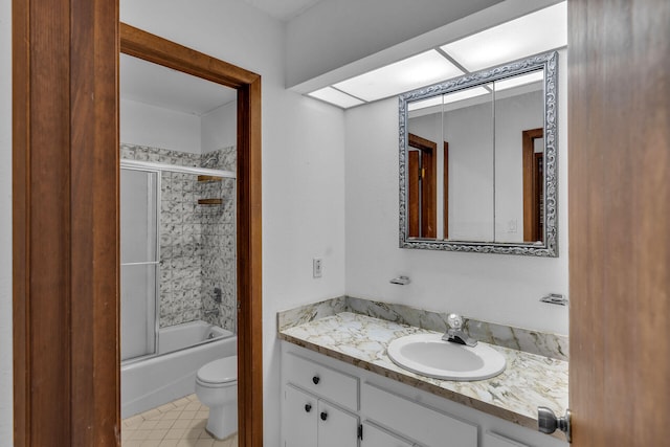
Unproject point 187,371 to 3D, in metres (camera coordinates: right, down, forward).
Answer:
(-1.17, 1.17, 2.65)

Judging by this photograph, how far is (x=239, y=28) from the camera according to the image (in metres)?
1.63

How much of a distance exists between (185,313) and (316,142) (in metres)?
2.14

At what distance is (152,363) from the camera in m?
2.48

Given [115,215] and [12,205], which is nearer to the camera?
[12,205]

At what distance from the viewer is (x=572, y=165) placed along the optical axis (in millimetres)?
602

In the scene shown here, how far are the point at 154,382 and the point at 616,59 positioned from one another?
2996 mm

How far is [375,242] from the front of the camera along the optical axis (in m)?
2.03

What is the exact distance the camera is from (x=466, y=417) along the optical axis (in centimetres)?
114

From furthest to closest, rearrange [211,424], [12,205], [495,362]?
[211,424]
[495,362]
[12,205]

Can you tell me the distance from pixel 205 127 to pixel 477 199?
2625mm

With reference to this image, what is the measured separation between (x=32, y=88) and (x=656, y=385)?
63 centimetres

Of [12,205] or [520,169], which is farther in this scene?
[520,169]

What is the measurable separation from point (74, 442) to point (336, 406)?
133cm

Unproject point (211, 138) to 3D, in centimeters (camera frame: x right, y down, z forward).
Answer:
(-116, -80, 315)

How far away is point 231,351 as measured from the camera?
2.89m

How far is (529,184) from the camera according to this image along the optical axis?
145 centimetres

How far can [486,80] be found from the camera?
157 cm

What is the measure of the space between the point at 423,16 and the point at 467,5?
0.18 meters

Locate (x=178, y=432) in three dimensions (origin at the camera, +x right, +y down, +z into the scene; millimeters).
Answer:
(-1018, 1362, 2176)

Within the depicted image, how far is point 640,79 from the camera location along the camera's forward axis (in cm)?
30

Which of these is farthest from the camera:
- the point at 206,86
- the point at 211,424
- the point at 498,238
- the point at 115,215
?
the point at 206,86

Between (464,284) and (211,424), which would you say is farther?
(211,424)
